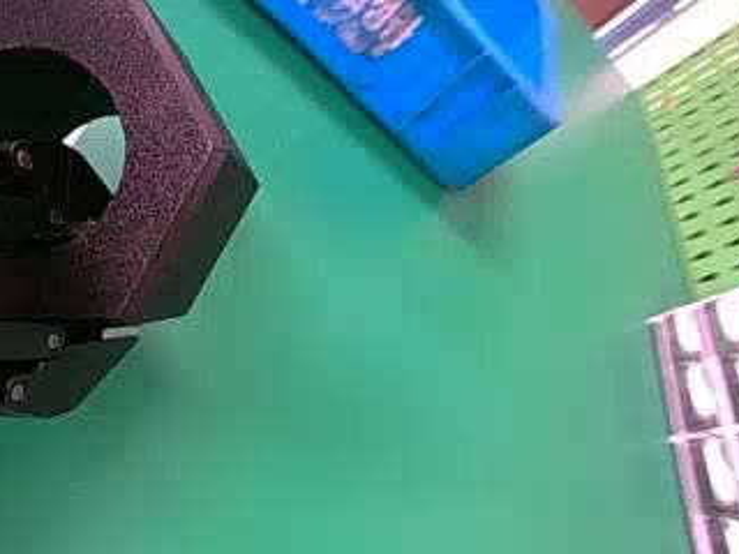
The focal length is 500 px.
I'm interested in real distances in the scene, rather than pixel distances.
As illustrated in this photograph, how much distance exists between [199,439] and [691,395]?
532 millimetres

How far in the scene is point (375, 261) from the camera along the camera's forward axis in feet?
1.10

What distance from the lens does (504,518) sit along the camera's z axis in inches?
12.57

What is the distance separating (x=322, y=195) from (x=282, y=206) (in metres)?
0.04

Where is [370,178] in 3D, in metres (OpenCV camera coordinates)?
(0.000, -0.073, 0.371)

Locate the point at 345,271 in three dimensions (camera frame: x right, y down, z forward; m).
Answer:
(-0.016, -0.004, 0.314)

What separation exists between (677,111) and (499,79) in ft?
3.17

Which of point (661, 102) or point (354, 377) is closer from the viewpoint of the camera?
point (354, 377)

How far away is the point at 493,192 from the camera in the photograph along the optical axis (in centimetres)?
49.6

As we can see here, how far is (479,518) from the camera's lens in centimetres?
30.5

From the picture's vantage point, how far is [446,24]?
0.34 meters

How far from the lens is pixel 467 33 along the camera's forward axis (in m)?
0.33

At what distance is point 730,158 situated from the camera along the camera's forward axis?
2.996 feet

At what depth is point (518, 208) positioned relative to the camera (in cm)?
52.1

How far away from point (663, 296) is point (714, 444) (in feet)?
0.88

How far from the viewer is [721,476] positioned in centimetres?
47.7

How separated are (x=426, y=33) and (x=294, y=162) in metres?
0.13

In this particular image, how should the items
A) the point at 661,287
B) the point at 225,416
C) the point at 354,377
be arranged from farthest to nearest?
the point at 661,287, the point at 354,377, the point at 225,416

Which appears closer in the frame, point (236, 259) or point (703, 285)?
point (236, 259)

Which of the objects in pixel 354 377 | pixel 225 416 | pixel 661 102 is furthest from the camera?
pixel 661 102

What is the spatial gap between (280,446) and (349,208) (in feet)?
0.55

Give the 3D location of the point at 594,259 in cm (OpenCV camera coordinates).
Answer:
(26.3, -2.0, 60.1)
